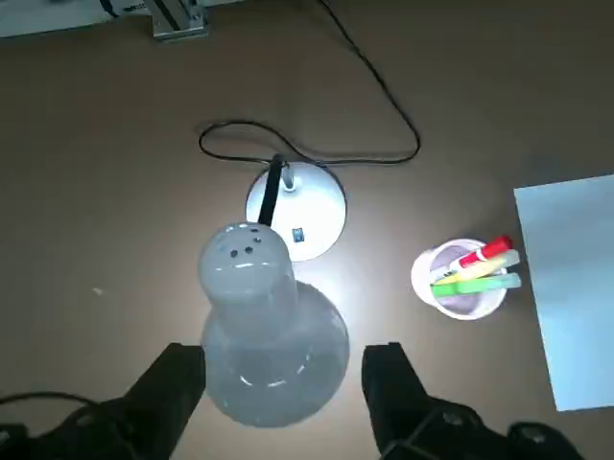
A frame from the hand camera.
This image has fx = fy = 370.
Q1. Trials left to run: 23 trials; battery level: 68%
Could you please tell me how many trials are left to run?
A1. There are 23 trials left to run.

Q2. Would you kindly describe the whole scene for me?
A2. A desk lamp with a white round base and a black cord stands on a brownish surface, lighting the area around it. To its right are a cup of coloured markers and a pale sheet of paper. Two dark gripper fingers reach in from the bottom of the view.

Q3. Find the distance between the white paper sheet seen at (576,288) and the camera. A rough figure will do. Reply in plain English.
A3. Somewhere near 49 cm.

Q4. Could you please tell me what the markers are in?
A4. The markers are in a small, light-coloured cup.

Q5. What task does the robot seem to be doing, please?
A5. Reaching towards a desk lamp

Q6. In this picture, how far from the camera is the spot at (97,105)? A rough figure will do. Reply in plain English.
A6. Looks like 56 cm.

